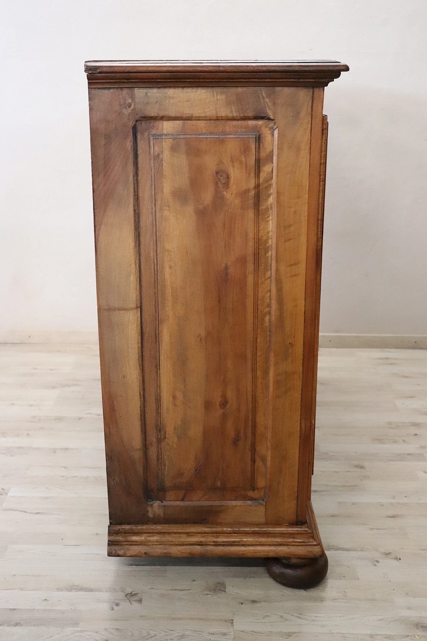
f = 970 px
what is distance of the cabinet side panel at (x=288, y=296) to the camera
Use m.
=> 1.91 meters
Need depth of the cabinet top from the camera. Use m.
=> 1.77 meters
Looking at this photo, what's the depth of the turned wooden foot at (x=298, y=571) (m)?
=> 2.03 meters
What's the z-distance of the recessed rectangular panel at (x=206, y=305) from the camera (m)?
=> 1.92 meters
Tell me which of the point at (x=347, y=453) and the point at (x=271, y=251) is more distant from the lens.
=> The point at (x=347, y=453)
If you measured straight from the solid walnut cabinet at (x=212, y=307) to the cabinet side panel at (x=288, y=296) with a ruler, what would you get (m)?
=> 0.15 meters
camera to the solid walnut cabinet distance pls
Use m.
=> 1.93 meters
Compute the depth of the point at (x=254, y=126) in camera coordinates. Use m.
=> 1.82 meters
